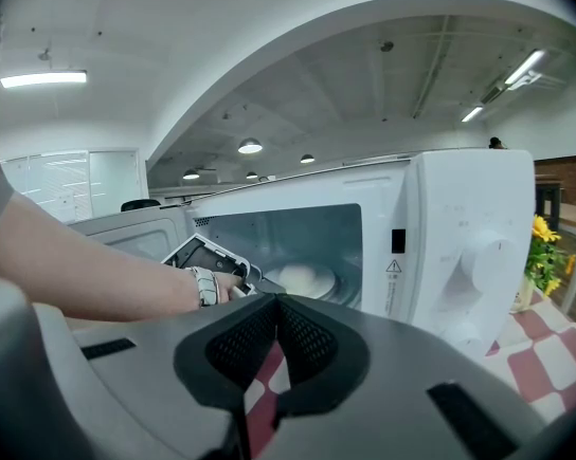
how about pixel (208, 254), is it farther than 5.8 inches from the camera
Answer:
yes
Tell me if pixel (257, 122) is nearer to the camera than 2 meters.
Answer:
no
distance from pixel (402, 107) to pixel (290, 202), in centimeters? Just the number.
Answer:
516.4
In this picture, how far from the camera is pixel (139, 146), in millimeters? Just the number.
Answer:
2126
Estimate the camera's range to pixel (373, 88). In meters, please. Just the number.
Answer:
2.429
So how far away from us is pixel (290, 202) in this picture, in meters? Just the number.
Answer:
0.168
